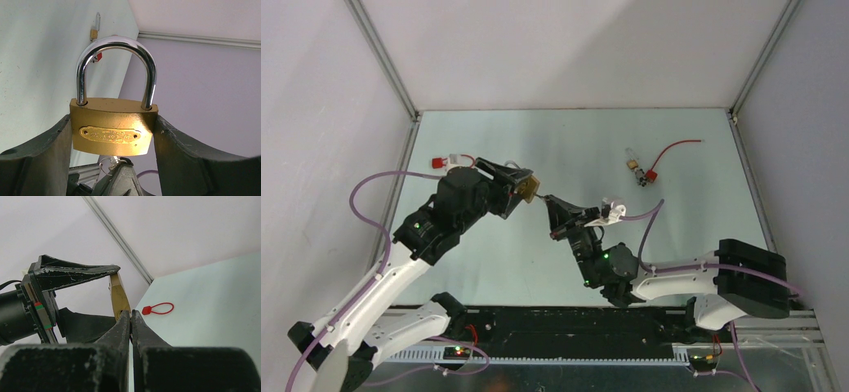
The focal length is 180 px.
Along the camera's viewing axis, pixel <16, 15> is 12.6 inches out.
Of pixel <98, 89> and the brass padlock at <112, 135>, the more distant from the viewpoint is pixel <98, 89>.
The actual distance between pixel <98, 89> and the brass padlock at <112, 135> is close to 21.7 inches.
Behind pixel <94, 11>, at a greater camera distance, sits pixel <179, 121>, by 10.9 inches.
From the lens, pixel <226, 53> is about 33.5 inches away.
